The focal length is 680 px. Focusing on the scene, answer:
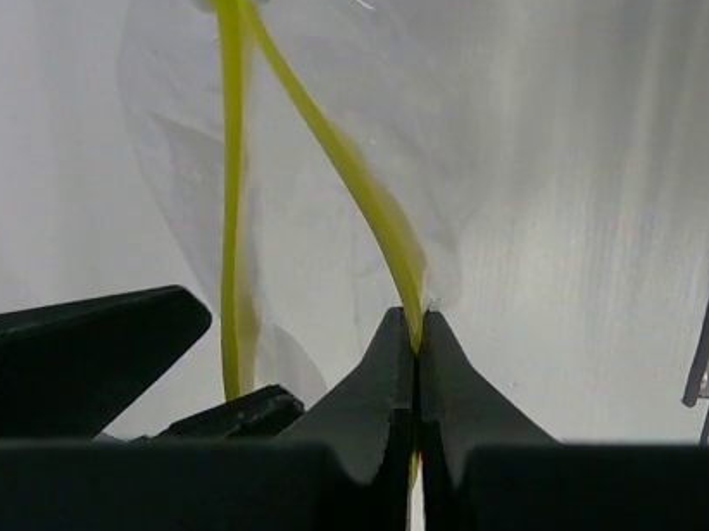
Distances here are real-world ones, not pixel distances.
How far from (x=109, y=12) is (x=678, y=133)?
0.252 meters

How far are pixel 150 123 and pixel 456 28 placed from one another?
6.37 inches

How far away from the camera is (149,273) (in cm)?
36.7

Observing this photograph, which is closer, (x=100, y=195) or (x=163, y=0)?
(x=163, y=0)

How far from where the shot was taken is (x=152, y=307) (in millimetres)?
141

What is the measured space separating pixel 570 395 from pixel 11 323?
201 millimetres

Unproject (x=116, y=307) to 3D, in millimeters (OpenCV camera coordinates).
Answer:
(-46, 8, 136)

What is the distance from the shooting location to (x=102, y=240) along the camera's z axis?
378 mm

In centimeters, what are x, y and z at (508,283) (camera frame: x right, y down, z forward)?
(5.9, 0.7, 25.6)

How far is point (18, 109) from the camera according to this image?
37.5 centimetres

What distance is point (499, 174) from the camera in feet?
0.793

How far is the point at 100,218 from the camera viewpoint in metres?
0.372

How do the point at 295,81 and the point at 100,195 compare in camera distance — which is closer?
the point at 295,81

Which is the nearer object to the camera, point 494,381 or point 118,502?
point 118,502

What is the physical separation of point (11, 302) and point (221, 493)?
1.528 ft

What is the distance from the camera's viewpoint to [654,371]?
0.238m

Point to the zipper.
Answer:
[230, 195]

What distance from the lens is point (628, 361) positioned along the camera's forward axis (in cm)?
24.1
